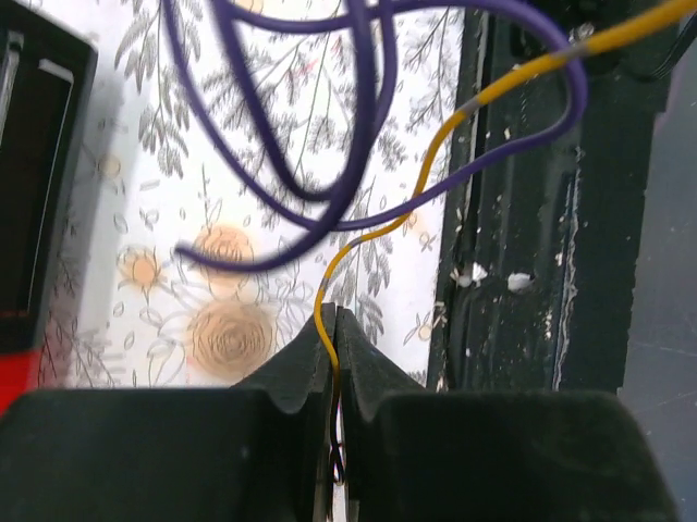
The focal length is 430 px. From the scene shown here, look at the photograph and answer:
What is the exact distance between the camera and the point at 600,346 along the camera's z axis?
27.0 cm

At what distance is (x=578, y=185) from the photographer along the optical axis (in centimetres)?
25.6

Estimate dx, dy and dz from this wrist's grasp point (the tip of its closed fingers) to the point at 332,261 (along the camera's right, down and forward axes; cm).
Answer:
(-0.2, -2.0, 6.9)

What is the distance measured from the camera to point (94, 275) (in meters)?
0.19

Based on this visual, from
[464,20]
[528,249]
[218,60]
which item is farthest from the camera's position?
[528,249]

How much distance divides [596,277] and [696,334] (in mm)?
100

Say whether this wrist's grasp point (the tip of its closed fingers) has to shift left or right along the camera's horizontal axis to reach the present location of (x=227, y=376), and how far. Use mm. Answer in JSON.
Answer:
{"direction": "left", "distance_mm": 55}

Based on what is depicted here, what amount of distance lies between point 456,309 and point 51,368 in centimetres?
20.7

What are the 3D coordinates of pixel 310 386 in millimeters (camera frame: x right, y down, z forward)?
(-5, 23, 79)

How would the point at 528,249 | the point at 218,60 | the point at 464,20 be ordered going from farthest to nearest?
the point at 528,249 > the point at 464,20 > the point at 218,60

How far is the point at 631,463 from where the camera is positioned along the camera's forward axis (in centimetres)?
3.1

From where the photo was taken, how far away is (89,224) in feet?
0.62

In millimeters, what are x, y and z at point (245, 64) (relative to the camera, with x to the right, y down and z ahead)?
(-44, -94, 200)

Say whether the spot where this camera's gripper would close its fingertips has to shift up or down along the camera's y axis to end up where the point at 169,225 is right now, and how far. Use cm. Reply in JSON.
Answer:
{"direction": "up", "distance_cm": 3.6}

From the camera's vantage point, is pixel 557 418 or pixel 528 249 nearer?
pixel 557 418

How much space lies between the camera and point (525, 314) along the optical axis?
257mm

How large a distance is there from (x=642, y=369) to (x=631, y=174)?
12.9cm

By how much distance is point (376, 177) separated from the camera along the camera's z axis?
0.22m

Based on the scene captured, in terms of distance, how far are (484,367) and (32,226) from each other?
23.4cm

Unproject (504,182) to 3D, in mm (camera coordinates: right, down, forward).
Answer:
(95, -48, 246)

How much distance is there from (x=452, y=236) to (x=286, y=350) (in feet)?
0.54

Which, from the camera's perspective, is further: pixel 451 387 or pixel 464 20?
pixel 451 387

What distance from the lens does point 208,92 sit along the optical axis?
0.20 meters

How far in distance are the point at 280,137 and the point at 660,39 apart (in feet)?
0.81

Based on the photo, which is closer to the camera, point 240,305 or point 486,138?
point 240,305

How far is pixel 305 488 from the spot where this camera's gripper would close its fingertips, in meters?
0.09

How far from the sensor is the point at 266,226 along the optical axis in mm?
210
